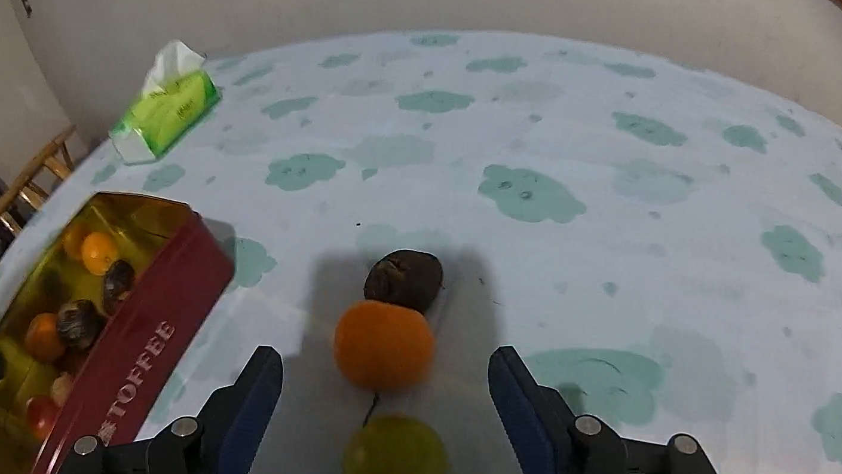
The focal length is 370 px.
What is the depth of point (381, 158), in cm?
25.8
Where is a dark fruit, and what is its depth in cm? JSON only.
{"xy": [404, 278], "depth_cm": 16.0}
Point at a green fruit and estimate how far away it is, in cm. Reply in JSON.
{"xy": [394, 461], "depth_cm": 10.1}
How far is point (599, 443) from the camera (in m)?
0.064
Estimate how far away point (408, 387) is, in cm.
13.3
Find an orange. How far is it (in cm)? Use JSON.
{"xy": [381, 342], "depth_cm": 12.5}
